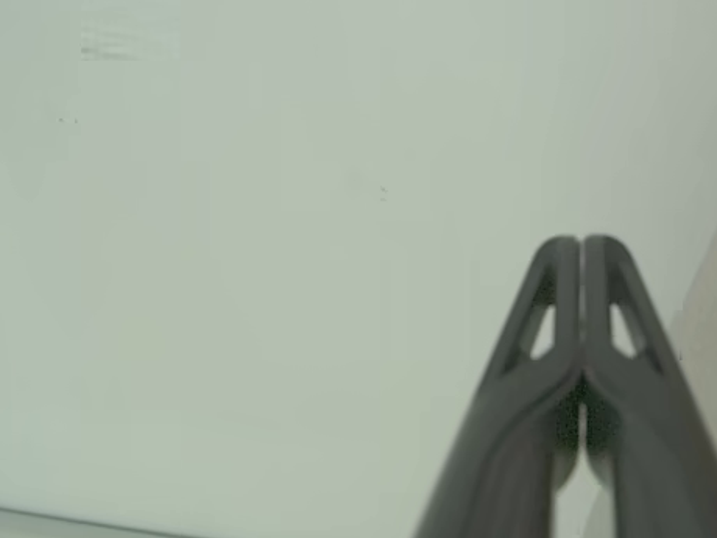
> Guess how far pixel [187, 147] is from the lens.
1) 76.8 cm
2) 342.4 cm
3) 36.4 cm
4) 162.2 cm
1) 76.8 cm
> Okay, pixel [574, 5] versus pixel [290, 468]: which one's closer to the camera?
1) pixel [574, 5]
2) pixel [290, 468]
1) pixel [574, 5]
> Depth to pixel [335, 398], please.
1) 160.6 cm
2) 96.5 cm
2) 96.5 cm
